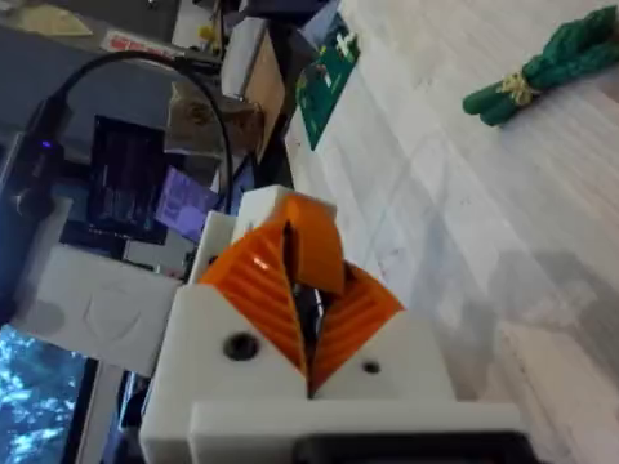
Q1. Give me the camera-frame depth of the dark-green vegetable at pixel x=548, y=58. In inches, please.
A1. 10.9 in.

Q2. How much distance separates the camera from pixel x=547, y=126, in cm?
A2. 29.9 cm.

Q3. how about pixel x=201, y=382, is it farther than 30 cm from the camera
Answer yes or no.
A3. No.

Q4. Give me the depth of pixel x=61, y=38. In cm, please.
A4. 291.0 cm.

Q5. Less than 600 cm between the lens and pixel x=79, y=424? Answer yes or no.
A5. Yes.

